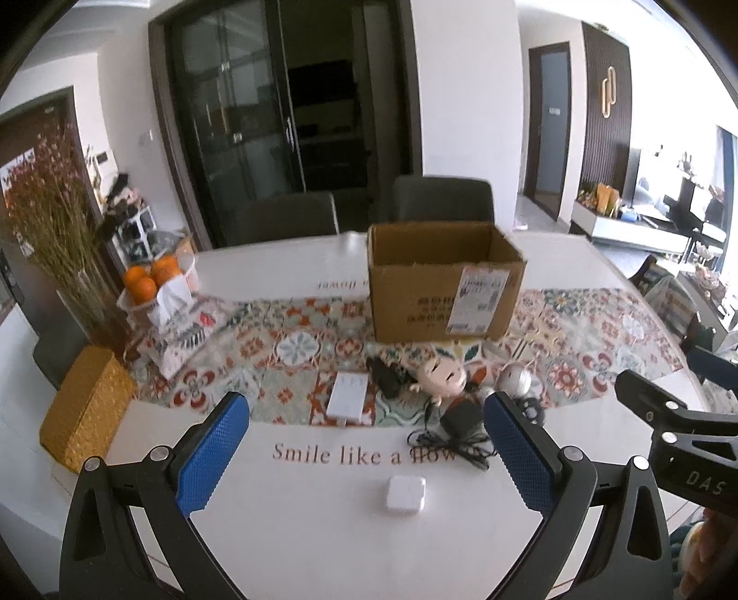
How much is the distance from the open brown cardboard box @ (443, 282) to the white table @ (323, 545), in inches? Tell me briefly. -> Around 15.0 inches, point to point.
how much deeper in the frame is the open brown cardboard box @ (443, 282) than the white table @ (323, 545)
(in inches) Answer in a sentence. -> The open brown cardboard box @ (443, 282) is farther by 5.6 inches.
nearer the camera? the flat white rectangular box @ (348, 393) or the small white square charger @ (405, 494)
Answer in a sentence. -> The closer one is the small white square charger.
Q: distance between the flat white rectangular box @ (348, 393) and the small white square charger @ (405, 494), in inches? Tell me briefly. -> About 6.7 inches apart.
